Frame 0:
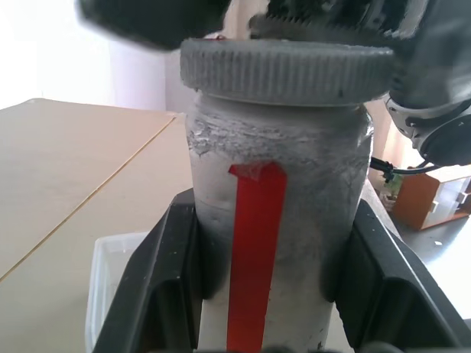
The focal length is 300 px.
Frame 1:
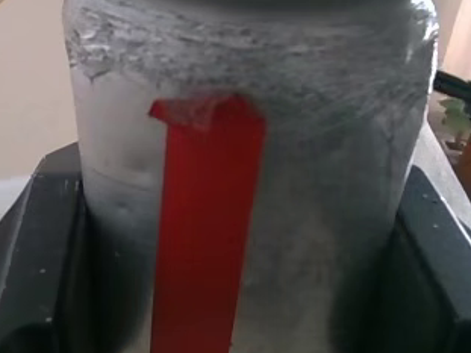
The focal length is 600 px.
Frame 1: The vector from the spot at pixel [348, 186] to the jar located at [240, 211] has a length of 12 mm.
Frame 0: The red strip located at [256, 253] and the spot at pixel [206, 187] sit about 18 mm from each other.
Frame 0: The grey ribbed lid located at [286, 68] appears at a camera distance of 54 mm.
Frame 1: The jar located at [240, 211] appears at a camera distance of 62 mm.
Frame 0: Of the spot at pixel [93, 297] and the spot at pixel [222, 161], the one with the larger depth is the spot at pixel [93, 297].
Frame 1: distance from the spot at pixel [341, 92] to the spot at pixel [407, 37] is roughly 10 mm
